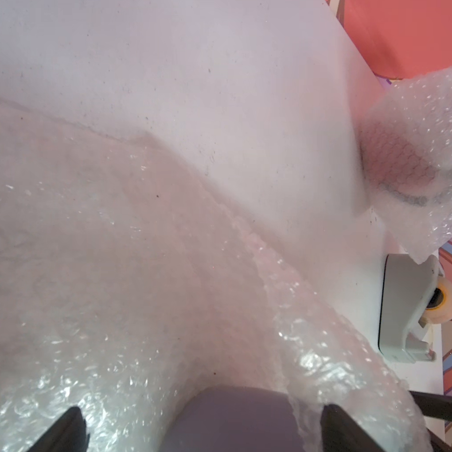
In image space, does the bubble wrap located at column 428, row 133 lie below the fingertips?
no
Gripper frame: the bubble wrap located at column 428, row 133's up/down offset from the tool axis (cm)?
up: 5.9 cm
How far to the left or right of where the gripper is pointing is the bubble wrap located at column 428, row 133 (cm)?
right: 20.7 cm
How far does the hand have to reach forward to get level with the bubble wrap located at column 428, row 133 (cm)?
around 22.4 cm
